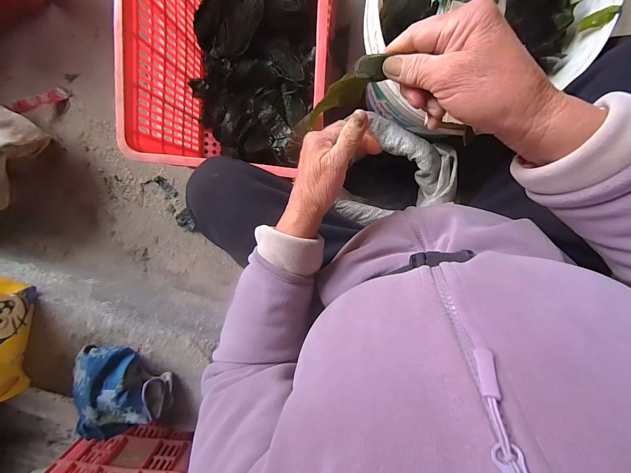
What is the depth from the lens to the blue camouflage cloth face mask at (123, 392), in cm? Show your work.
Edge pixels: (72, 392), (172, 392)
True size across the view ≈ 19.7 cm
Size in the image = 172 - 72 = 100 px
Focal length ≈ 290 px
Distance = focal length × true size / size in the image = 290 × 19.7 / 100 = 57.1 cm
